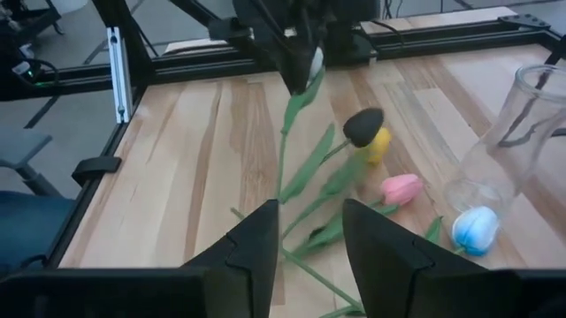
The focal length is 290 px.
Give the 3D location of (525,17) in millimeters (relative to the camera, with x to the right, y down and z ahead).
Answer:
(465, -275, 545)

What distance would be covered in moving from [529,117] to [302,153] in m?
0.230

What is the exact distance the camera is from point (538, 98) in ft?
0.653

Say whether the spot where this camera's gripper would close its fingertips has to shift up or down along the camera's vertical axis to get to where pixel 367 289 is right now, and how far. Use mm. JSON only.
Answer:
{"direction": "down", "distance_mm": 19}

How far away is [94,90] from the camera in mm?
527

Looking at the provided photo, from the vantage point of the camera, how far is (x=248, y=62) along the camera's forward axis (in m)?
0.525

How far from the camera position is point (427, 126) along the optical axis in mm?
392

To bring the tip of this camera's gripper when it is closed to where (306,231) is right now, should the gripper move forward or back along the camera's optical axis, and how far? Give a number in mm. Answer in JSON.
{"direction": "forward", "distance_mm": 188}

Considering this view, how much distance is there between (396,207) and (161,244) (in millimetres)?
250

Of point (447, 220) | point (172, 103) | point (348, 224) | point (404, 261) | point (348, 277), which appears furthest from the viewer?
point (172, 103)

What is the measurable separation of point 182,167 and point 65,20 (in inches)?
162.56

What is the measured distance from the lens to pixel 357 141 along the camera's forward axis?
1.001ft

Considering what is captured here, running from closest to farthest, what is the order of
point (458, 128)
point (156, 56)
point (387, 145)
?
point (387, 145)
point (458, 128)
point (156, 56)

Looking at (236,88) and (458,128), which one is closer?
(458,128)

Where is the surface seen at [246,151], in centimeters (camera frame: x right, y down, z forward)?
(-5.1, -1.2, 38.8)

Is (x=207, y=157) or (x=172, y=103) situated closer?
(x=207, y=157)

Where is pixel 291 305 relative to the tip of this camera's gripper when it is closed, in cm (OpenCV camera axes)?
(-0.4, 10.8, 14.0)

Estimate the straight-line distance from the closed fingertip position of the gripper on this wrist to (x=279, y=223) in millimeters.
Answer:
199

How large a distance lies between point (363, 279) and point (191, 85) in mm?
505

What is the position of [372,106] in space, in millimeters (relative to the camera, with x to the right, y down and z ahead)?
(135, -81, 433)

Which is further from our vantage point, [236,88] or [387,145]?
[236,88]

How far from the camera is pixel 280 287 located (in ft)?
0.854

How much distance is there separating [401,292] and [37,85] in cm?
70.0

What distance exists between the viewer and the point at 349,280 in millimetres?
260

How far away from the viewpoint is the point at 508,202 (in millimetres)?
284

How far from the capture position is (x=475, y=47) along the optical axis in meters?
0.521

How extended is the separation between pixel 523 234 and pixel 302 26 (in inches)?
11.70
